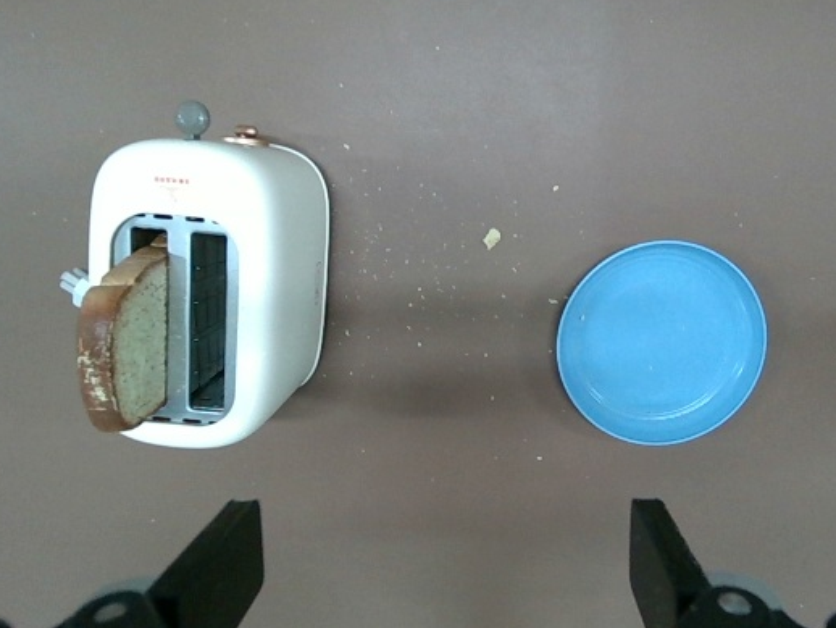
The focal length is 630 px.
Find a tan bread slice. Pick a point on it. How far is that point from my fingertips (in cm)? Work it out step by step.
Where the fingertips would meet: pixel (448, 512), depth ≈ 16.4 cm
Tan bread slice: pixel (121, 326), depth ≈ 37.6 cm
Forward = object depth − fingertip depth = 37.6 − 16.4 = 21.2 cm
Right of the fingertips ≈ -21.2 cm
Down from the fingertips ≈ -3.2 cm
Distance = √(forward² + right² + down²) = √(21.2² + (-21.2)² + (-3.2)²) = 30.2 cm
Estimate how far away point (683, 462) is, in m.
0.628
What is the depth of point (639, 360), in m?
0.605
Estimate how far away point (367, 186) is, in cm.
58.0
